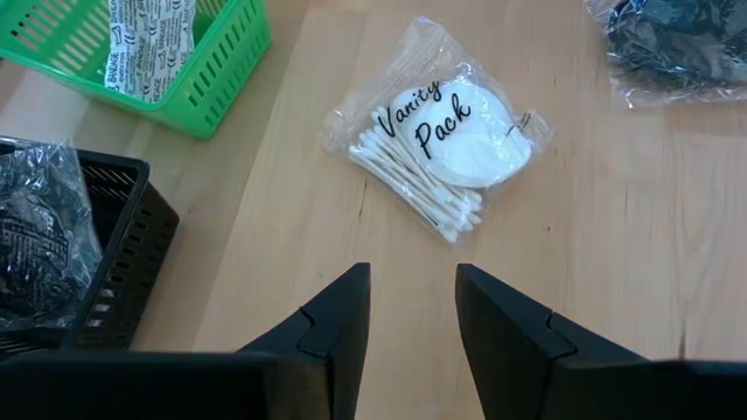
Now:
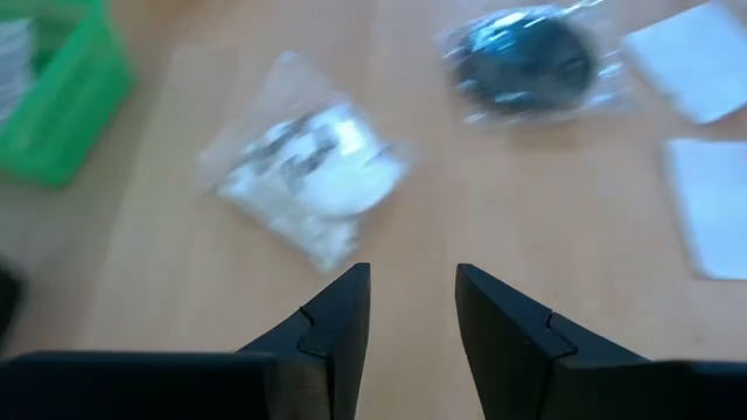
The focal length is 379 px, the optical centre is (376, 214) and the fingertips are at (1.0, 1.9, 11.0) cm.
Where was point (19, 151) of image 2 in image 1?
[178, 106]
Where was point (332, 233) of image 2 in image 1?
[458, 205]
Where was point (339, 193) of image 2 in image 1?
[468, 164]
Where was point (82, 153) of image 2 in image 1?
[224, 110]
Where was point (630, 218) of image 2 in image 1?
out of view
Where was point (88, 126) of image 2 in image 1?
[231, 85]
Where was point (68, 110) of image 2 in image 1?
[219, 69]
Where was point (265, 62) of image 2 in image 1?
[397, 26]
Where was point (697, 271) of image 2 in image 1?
out of view
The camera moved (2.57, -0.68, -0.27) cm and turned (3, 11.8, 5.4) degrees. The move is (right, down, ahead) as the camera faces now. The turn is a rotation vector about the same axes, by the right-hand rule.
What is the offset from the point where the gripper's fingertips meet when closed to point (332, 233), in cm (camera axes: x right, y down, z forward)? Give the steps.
Match in image 1: (458, 205)
Lens distortion: small
Corrected for the turn = (458, 205) rotated by (-3, -11.8, -5.4) degrees = (379, 221)
Disparity in x = 379 - 332 = 47 px
Pixels from centre = 379 - 376 = 3 px
Depth = (focal length * move right - pixels from centre * move ahead) / disparity = (379 * 2.57 - 3 * (-0.27)) / 47 = (974.03 - (-0.81)) / 47 = 974.84 / 47 = 20.7 cm
Right of the camera = (x - centre x) * depth / focal length = (332 - 376) * 20.7 / 379 = -2.4 cm
Down from the camera = (y - centre y) * depth / focal length = (233 - 214) * 20.7 / 379 = 1.0 cm
Offset = (right, down, depth) - fingertips = (-2.4, 1.0, 20.7) - (1.0, 1.9, 11.0) = (-3.4, -0.9, 9.7) cm
Between the fingers? no
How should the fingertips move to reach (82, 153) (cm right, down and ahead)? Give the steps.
Match in image 1: (224, 110)
Lens distortion: small, but the parallax is too slight for a reliable depth
Depth ~ 22.6 cm
Right of the camera ~ -17.8 cm
Down from the camera ~ -3.7 cm
Offset = (right, down, depth) - fingertips = (-17.8, -3.7, 22.6) - (1.0, 1.9, 11.0) = (-18.8, -5.6, 11.6) cm
Between the fingers? no
